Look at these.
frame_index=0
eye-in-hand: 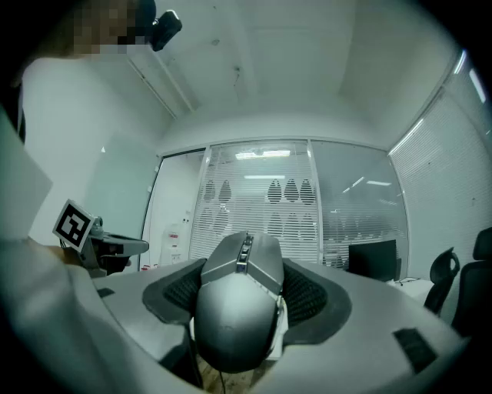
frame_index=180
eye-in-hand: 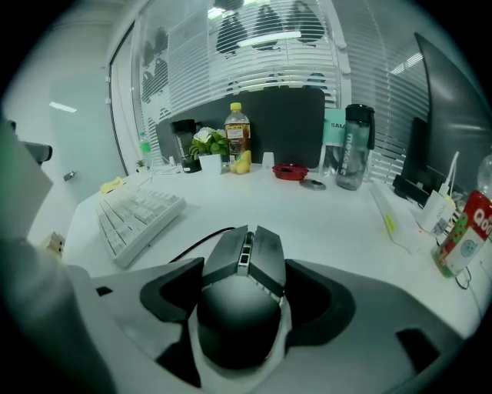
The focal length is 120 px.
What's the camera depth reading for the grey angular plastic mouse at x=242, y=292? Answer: It's 7 cm away.
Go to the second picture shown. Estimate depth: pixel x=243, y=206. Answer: 21 cm.
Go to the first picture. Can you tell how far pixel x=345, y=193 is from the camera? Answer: 93 cm from the camera.
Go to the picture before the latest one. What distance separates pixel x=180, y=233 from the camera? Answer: 124 cm from the camera.
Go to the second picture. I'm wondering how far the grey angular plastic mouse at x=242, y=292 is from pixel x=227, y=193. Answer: Straight line: 21 cm.
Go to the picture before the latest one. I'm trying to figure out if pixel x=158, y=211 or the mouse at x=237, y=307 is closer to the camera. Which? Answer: The nearer one is the mouse at x=237, y=307.
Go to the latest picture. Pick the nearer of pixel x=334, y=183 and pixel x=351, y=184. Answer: The nearer one is pixel x=351, y=184.
